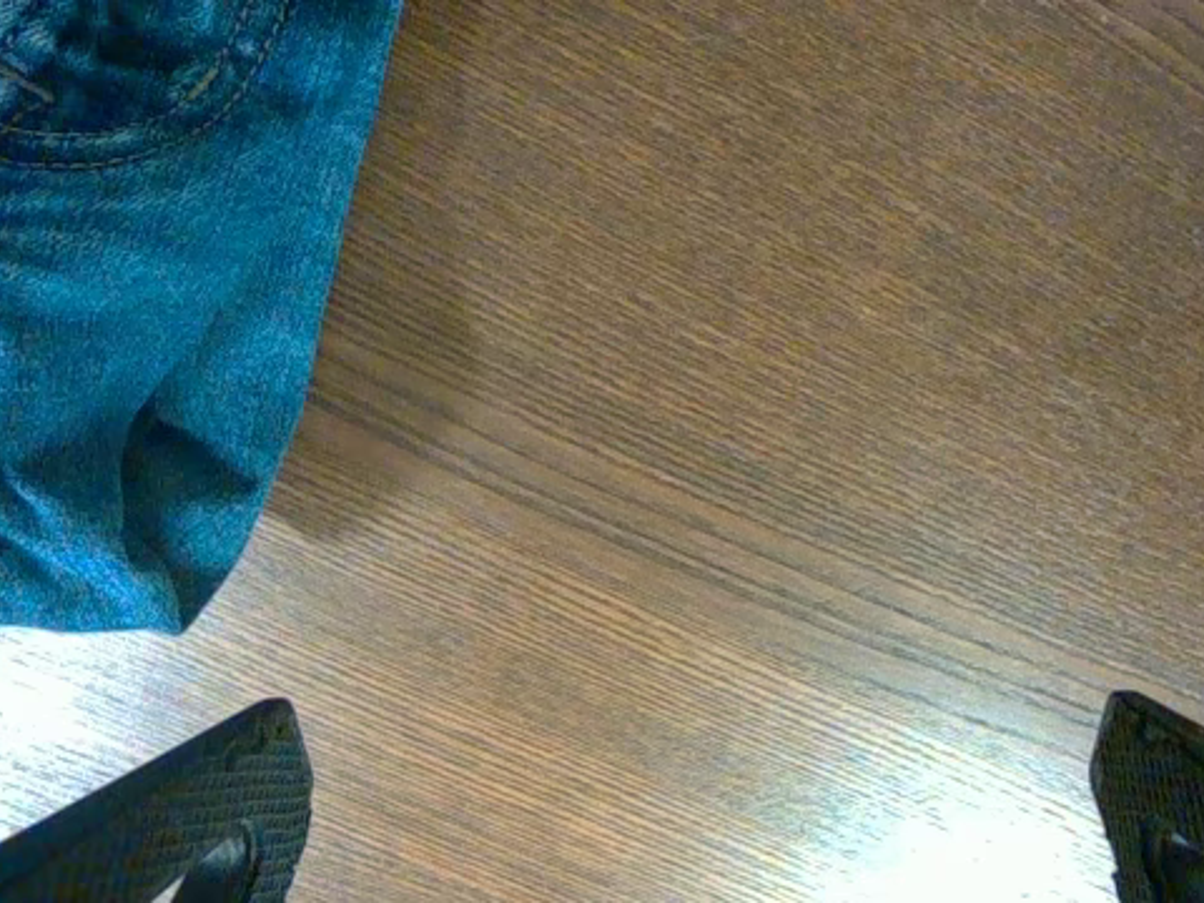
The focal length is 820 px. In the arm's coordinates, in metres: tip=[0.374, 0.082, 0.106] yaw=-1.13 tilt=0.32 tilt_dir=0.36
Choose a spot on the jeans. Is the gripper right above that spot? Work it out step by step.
Jeans: at (106, 279)
Going straight down, the gripper lands at: (691, 521)
Offset right in the picture ≈ -0.106 m
Offset up in the picture ≈ 0.056 m
Picture right, in the arm's axes = (cos(yaw), sin(yaw)) = (cos(-1.13), sin(-1.13)) = (0.427, -0.904)
Picture up, in the arm's axes = (-sin(yaw), cos(yaw)) = (0.904, 0.427)
Move = offset right × picture right + offset up × picture up = -0.106 × (0.427, -0.904) + 0.056 × (0.904, 0.427) = (0.005, 0.120) m
Goal = tip + move = (0.374, 0.082) + (0.005, 0.120) = (0.379, 0.202) m
Length of the move = √(0.005² + 0.120²) = 0.120 m
Lined up (within 0.02 m)? 0.120 ≥ 0.02, so no
